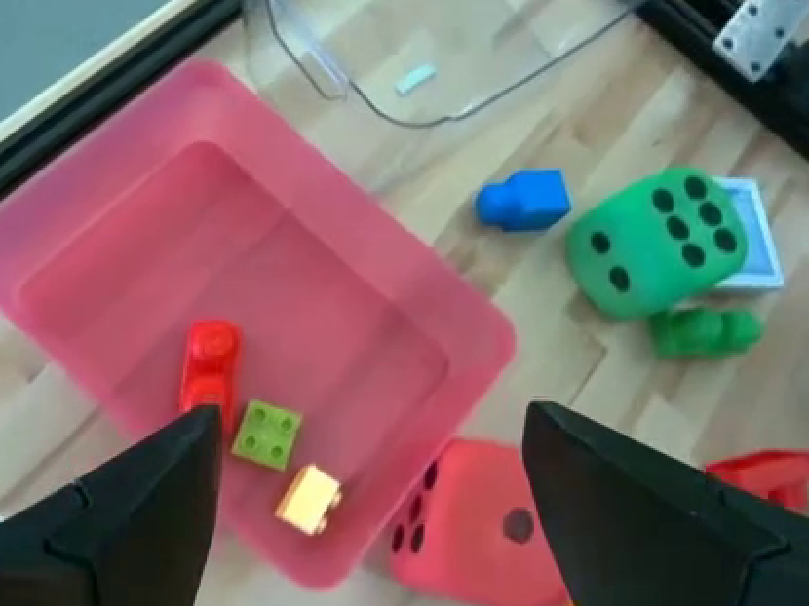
Which of the yellow brick @ (310,497) or the red brick @ (211,359) would a wiper moving upward from the image's bottom border reach sooner? -> The yellow brick
If you cut the picture in two and binned the half without the green brick @ (268,431), which half, left or right, did you bin? -> Right
